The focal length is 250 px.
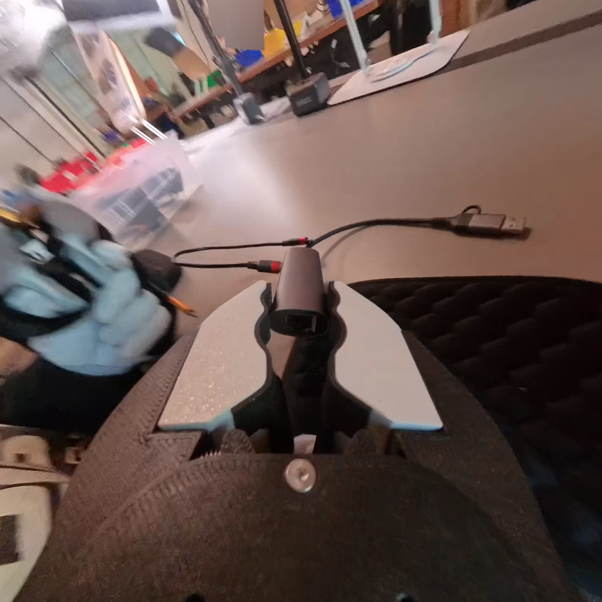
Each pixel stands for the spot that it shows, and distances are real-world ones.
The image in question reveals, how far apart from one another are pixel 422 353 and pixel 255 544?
6.8cm

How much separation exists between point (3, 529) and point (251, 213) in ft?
1.157

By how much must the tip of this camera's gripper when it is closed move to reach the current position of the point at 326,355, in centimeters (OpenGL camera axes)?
(1.6, -4.2, -1.3)

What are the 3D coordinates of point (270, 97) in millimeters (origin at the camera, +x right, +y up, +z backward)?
(-286, 1886, -2339)

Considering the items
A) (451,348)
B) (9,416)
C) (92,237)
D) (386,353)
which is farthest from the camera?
(9,416)

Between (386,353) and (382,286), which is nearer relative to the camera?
(386,353)

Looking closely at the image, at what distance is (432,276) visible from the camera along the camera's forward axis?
18.2 centimetres

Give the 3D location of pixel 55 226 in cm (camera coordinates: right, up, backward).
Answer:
(-14.3, 4.4, -14.7)

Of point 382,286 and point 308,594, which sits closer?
point 308,594

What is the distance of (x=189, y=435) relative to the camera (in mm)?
60

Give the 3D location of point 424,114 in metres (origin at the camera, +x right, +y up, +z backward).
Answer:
(0.163, 0.245, -0.333)

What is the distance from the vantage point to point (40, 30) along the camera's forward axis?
4.178 m

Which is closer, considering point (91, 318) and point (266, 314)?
point (266, 314)

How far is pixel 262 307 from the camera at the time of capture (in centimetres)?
10.5

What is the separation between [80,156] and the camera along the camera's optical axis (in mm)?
1600

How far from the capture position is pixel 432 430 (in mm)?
62

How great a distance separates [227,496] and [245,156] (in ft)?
2.091

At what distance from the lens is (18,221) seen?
0.392 ft

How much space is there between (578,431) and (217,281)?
29.4cm

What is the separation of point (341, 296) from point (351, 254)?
127mm

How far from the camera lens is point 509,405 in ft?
0.350

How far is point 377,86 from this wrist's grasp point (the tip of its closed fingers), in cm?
51.8

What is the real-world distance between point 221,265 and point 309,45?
1985 mm

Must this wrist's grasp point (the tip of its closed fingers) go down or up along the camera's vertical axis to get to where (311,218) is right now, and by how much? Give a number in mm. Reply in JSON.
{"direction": "up", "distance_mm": 89}

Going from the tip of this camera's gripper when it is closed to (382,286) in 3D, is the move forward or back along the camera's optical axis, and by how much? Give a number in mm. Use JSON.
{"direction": "forward", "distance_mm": 26}

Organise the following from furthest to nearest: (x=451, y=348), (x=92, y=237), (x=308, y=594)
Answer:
1. (x=92, y=237)
2. (x=451, y=348)
3. (x=308, y=594)

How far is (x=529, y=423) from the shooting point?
0.101 m
